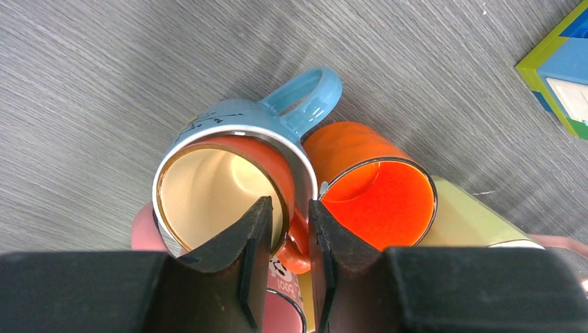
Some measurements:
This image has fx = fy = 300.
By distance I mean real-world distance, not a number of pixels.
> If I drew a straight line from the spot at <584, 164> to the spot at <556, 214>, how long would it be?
6.4 centimeters
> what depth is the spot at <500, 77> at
25.5 centimeters
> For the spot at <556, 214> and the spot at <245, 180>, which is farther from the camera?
The spot at <556, 214>
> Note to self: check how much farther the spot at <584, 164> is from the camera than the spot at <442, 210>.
9.1 centimeters
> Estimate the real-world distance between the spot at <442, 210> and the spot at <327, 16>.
16.5 centimeters
